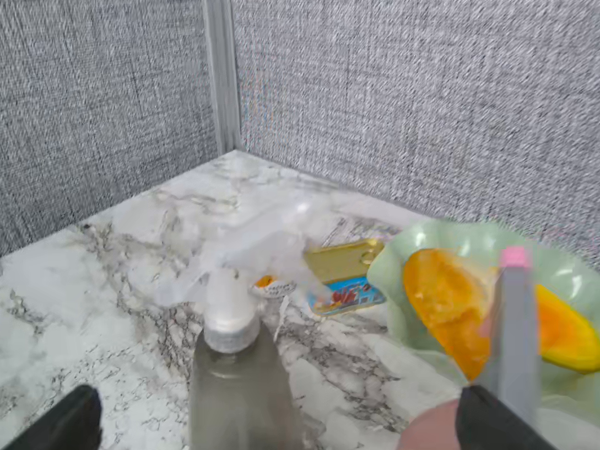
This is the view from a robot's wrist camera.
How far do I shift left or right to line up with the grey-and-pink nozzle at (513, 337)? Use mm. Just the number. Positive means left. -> -103
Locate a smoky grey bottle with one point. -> (247, 423)
